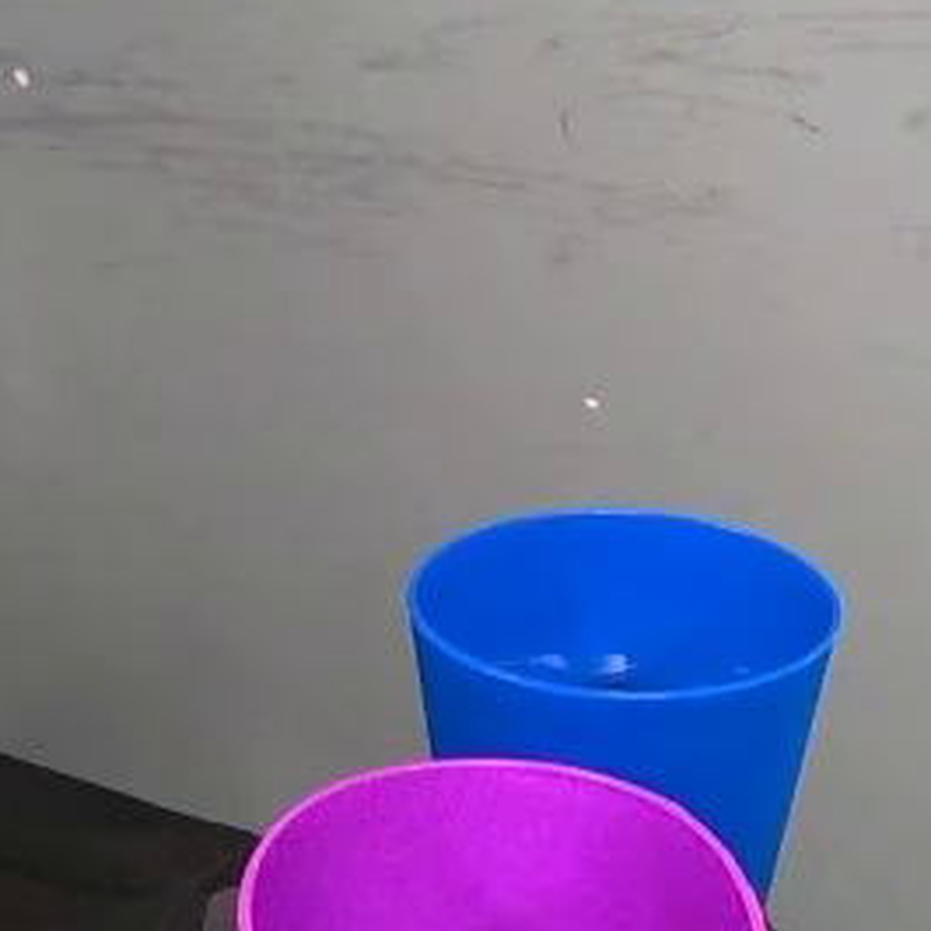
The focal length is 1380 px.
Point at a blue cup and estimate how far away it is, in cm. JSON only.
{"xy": [645, 645], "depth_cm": 23.1}
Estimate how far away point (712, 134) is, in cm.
57.7
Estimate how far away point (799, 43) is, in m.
0.547
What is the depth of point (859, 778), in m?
0.666
